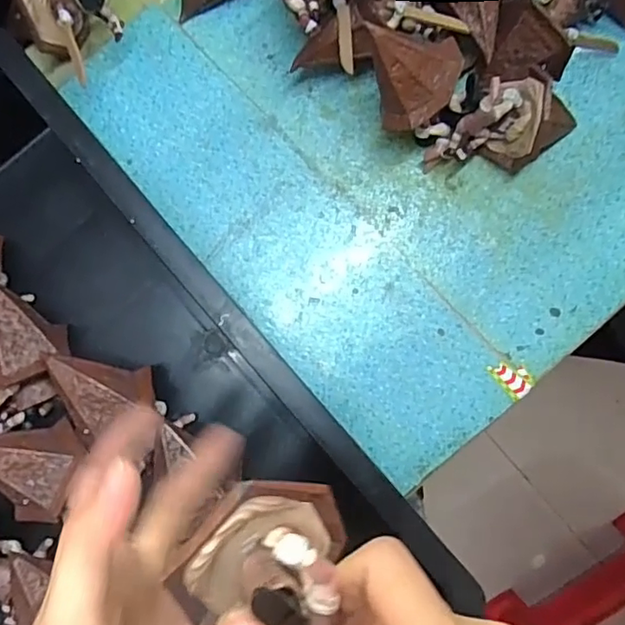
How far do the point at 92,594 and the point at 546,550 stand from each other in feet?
3.71

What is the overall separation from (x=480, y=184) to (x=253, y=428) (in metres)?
0.25

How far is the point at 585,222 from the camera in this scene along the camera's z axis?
428 millimetres

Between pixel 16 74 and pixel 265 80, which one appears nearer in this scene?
pixel 16 74

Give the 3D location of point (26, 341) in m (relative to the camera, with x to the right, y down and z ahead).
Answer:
(-0.186, 0.019, 0.377)

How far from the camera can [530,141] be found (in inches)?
15.49

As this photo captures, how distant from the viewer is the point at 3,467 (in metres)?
0.36

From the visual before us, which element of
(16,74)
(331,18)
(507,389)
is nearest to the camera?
(16,74)

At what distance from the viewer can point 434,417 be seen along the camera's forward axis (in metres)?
0.42

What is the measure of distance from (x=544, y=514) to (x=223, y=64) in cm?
103.7

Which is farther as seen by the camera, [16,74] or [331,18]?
[331,18]

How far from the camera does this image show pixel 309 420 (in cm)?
34.3

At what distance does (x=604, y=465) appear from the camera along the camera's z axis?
119.4 cm

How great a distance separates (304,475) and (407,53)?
0.29 meters

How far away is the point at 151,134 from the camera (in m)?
0.43

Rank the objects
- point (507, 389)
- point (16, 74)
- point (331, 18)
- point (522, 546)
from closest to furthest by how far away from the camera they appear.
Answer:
point (16, 74) < point (331, 18) < point (507, 389) < point (522, 546)

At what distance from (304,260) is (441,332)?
0.12m

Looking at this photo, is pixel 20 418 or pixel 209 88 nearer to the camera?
pixel 20 418

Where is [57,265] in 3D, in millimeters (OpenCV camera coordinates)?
(-188, -35, 427)

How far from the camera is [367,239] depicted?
1.407 ft

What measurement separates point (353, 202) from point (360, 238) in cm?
2.7

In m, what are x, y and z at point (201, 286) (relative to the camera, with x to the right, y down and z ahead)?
(-0.065, -0.015, 0.338)

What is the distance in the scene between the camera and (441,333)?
1.400 ft
